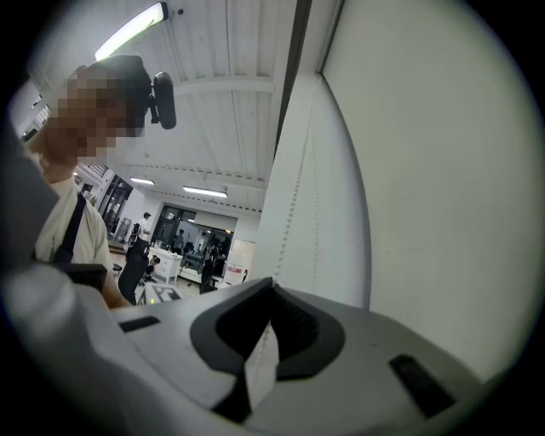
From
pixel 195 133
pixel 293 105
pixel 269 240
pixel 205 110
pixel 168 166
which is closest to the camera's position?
pixel 269 240

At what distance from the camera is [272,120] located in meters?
1.146

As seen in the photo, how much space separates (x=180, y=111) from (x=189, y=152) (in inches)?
35.10

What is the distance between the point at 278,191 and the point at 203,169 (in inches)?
112.07

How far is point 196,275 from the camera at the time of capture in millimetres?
3341

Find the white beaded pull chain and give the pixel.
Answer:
[295,197]

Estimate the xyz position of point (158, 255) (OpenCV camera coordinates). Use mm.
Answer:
(-3052, 1035, 2708)

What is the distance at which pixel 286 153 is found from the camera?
0.899 feet

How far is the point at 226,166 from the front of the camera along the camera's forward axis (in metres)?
2.298

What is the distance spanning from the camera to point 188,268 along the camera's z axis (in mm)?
3384

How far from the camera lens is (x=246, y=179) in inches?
101.75

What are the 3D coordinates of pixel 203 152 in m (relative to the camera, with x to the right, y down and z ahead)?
(-1.226, -1.137, 2.001)

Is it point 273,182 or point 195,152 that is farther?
point 195,152

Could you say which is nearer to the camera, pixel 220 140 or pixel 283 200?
pixel 283 200

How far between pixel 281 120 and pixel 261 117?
0.330 meters

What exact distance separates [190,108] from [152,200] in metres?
4.061

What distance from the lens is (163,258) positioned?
2.727 m

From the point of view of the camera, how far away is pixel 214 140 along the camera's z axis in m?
1.733
